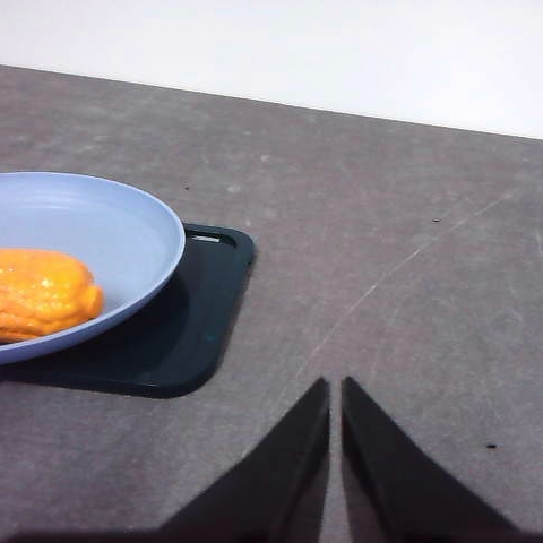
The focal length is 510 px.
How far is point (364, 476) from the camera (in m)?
0.08
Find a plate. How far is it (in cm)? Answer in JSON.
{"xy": [97, 226], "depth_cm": 36.9}
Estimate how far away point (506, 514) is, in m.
0.23
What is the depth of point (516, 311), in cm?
36.5
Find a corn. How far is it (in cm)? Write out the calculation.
Position in the image: (24, 294)
Endpoints: (33, 249), (33, 338)
Size in the image = 338 - 249 = 89 px
Real size ≈ 4.6 cm
Distance from the camera = focal length · real size / size in the image = 510 · 4.6 / 89 = 26.4 cm
